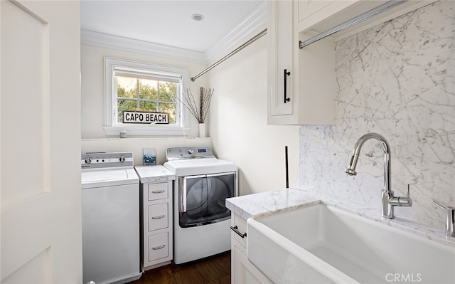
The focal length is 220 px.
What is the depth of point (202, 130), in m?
3.113
